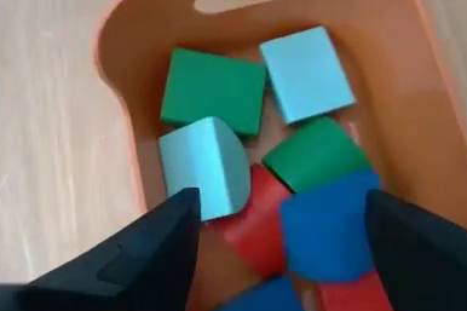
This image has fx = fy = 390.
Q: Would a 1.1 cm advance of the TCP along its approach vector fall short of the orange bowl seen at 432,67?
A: Yes
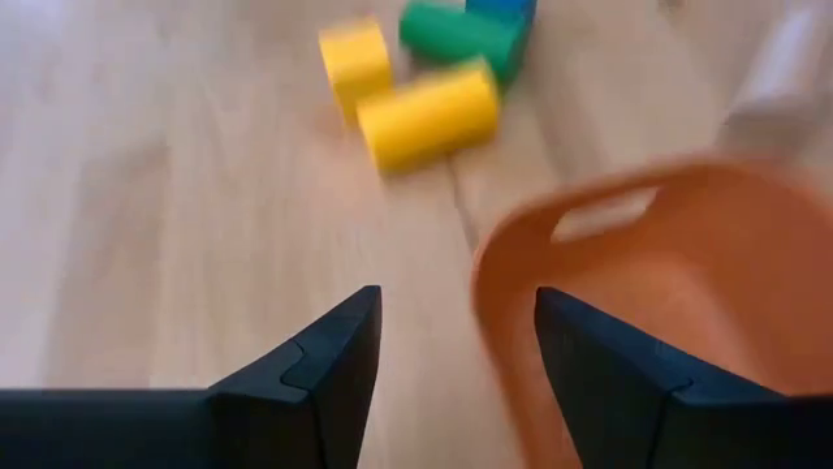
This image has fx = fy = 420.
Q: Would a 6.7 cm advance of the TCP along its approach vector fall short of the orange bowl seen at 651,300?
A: No
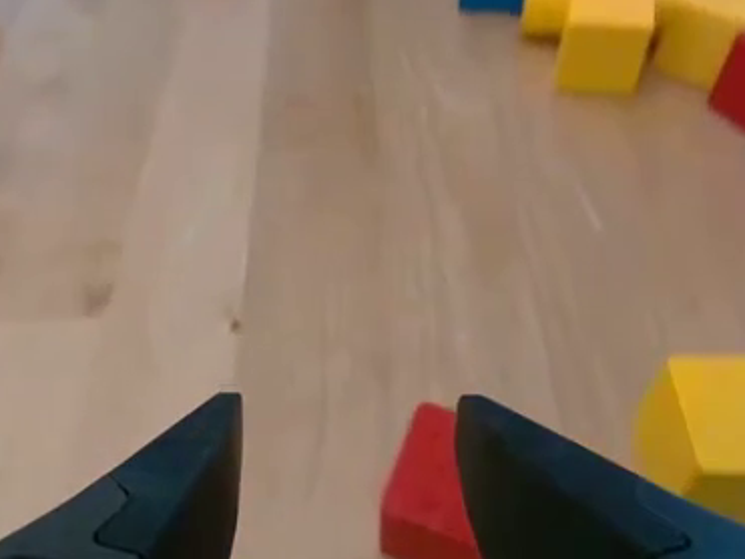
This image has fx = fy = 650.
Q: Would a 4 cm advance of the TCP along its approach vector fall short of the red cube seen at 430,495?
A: No
